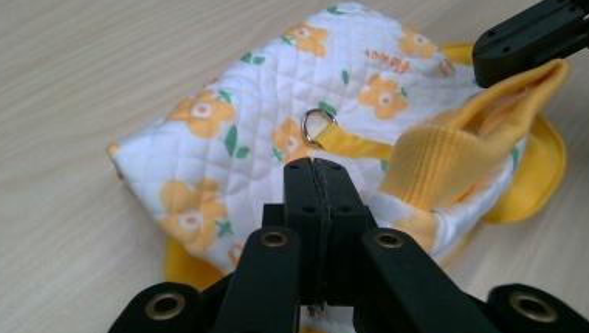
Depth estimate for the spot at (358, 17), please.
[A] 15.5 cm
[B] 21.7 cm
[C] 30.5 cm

B

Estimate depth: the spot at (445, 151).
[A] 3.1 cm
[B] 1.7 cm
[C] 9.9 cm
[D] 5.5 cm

C

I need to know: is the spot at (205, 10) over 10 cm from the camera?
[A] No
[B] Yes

B

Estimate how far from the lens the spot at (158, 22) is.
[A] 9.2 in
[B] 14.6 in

A

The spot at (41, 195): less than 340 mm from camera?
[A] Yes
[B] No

A

